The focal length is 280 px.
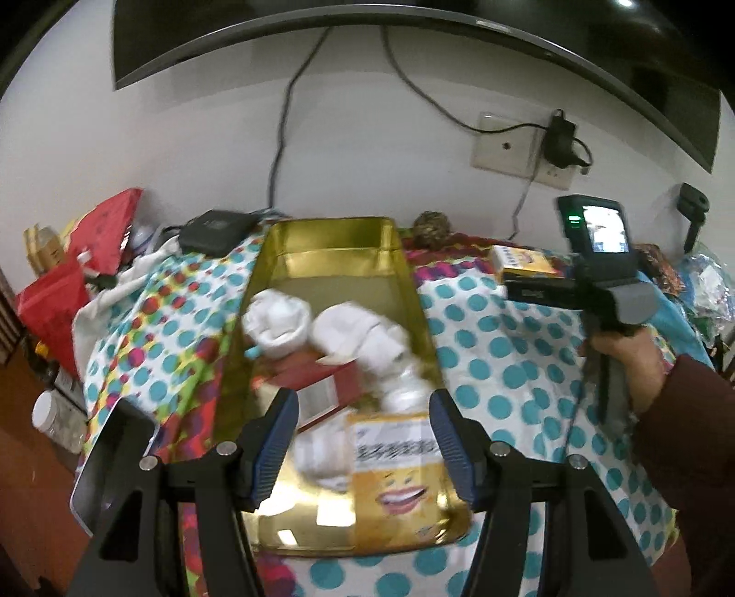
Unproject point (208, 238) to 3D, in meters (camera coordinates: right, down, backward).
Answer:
(-0.228, -0.116, -0.360)

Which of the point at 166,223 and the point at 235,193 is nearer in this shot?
the point at 235,193

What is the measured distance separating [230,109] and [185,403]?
394mm

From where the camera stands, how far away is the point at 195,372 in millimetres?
224

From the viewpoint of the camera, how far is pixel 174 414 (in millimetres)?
193

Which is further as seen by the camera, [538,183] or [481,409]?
[538,183]

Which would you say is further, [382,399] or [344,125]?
[344,125]

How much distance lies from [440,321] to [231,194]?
1.266ft

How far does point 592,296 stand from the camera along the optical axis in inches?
6.72

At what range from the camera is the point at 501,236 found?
1.362ft

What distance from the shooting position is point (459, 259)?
0.368m

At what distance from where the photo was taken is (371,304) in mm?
299

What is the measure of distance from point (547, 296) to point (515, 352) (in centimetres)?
7.1

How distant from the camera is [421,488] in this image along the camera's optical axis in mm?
131

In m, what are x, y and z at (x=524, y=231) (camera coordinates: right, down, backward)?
(0.269, -0.143, -0.400)

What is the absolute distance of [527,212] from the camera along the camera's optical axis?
0.375 m

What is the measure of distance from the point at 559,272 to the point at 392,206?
0.939 ft
